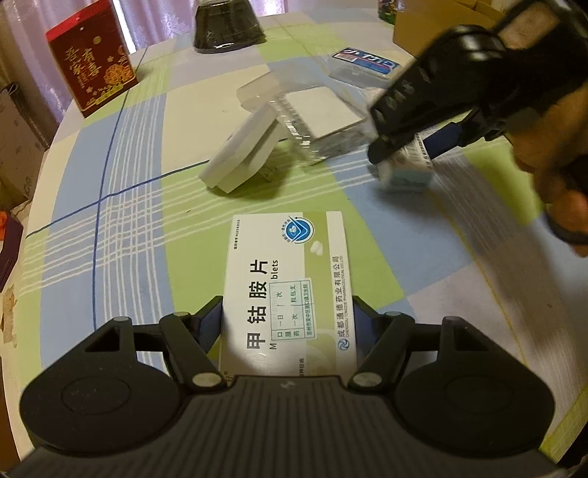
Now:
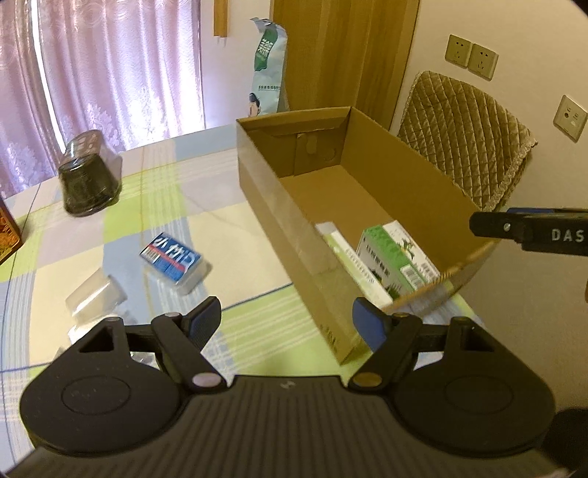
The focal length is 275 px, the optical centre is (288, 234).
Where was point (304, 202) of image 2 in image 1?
hidden
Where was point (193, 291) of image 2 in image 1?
hidden
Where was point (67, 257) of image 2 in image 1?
[216, 76]
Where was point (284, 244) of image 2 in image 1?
hidden
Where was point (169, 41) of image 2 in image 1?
out of view
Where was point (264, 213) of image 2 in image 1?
hidden
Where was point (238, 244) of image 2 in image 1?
hidden
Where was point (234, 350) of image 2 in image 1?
hidden
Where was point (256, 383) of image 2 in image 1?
on the gripper
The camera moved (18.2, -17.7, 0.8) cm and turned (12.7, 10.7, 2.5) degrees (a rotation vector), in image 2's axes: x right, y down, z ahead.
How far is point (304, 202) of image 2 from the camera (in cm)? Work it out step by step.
Match in image 1: hidden, so can't triangulate
Depth ≈ 45.3 cm
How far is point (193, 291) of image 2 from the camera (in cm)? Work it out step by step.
Match in image 1: hidden, so can't triangulate
Depth ≈ 32.6 cm
